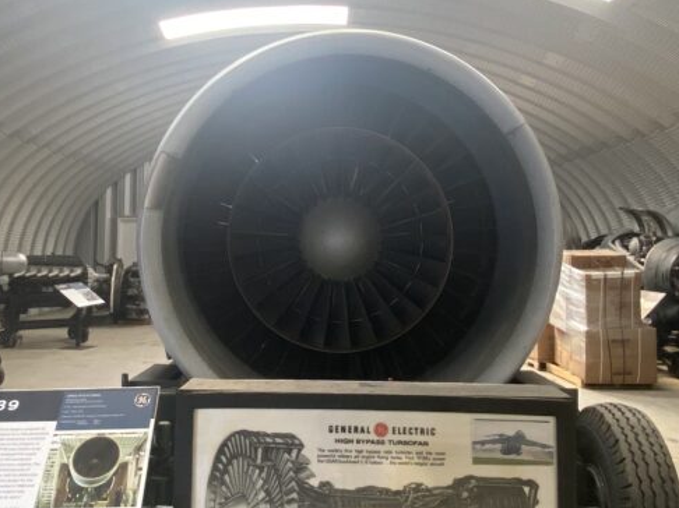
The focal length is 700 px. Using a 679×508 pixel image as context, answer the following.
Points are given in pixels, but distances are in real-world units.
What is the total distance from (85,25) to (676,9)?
20.5 ft

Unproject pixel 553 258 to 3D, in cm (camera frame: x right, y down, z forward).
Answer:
(64, 1, 210)

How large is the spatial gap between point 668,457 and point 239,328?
142cm

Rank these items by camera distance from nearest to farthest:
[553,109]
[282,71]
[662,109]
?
[282,71] < [662,109] < [553,109]

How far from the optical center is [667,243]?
340 inches

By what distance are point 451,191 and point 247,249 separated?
0.72 meters

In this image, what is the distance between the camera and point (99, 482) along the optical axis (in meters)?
1.75

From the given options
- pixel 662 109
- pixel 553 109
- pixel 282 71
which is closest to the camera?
pixel 282 71

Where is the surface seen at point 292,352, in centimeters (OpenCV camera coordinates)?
(-16, 33, 237)

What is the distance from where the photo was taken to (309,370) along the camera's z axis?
2.36 meters

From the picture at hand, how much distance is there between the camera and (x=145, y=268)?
2.09 meters

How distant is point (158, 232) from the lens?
213 cm

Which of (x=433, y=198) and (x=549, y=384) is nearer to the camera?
(x=549, y=384)

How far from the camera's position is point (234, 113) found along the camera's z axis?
94.5 inches

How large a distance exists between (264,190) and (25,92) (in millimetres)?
7794

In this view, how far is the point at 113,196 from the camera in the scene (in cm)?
1573

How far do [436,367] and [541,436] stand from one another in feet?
1.99

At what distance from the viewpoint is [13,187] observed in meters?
11.1

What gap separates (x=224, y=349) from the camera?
7.40ft

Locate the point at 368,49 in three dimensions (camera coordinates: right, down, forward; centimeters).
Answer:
(9, -63, 211)

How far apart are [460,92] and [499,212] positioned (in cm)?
42

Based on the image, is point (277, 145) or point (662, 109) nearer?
point (277, 145)

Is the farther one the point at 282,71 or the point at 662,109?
the point at 662,109
